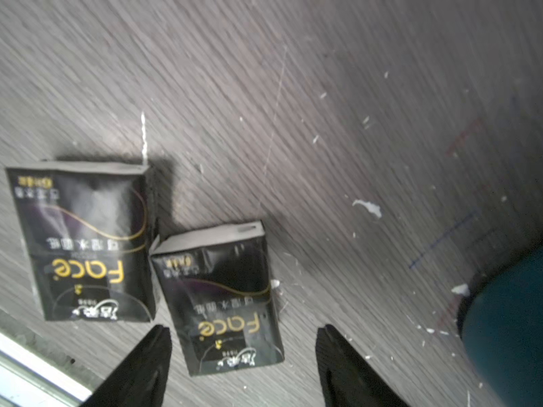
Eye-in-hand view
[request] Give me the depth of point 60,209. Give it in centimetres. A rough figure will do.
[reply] 7 cm
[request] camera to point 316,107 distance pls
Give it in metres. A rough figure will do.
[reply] 0.10 m
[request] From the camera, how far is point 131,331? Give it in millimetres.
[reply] 120 mm
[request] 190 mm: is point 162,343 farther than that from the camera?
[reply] no
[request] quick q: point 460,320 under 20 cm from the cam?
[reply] yes
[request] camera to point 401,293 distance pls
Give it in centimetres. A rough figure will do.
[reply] 13 cm
